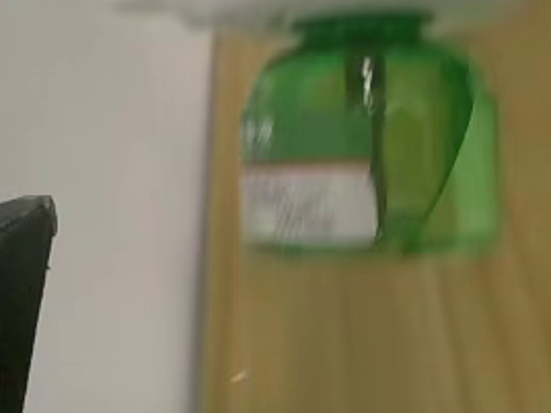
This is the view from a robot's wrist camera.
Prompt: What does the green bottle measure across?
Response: Somewhere near 3.7 centimeters.

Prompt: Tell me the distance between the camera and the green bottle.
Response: 11.1 centimeters, roughly.

